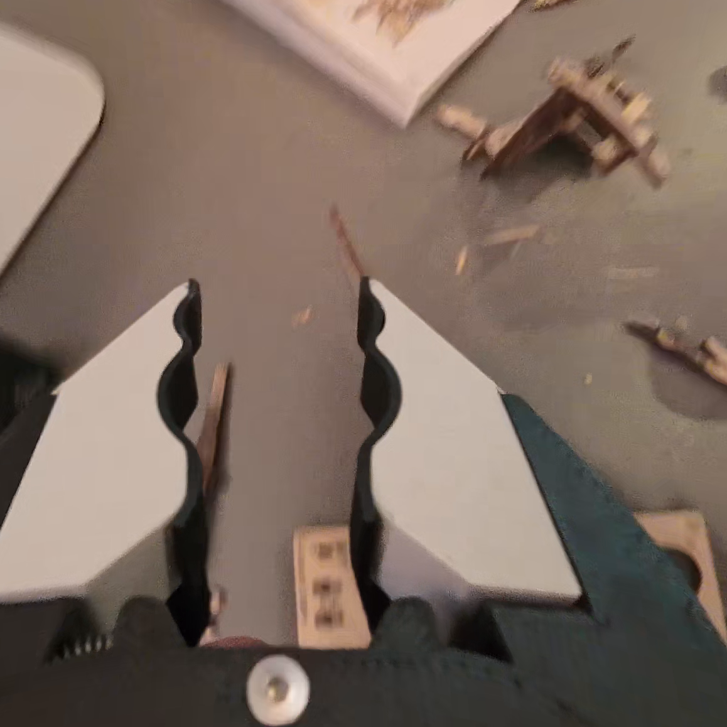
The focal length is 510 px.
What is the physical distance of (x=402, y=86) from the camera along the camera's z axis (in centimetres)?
24.3

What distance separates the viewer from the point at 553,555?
0.072 meters

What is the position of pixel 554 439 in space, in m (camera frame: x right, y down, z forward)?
(0.030, 0.012, 0.090)

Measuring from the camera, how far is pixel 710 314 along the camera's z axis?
25.9 cm

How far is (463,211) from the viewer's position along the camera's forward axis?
0.253 metres

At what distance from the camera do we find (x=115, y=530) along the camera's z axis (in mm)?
65

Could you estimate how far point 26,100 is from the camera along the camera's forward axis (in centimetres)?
23.0

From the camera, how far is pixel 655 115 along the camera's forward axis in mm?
275

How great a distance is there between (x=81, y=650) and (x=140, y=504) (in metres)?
0.019

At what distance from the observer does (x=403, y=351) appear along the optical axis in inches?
4.20

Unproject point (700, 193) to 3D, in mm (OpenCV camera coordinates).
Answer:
(157, -83, 270)

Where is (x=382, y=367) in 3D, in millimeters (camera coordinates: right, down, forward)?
(3, 0, 102)

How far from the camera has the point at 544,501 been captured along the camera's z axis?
0.079m

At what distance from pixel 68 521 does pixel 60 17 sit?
0.305 metres

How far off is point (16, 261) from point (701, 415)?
0.321m

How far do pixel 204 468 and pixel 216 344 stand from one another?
0.186 ft
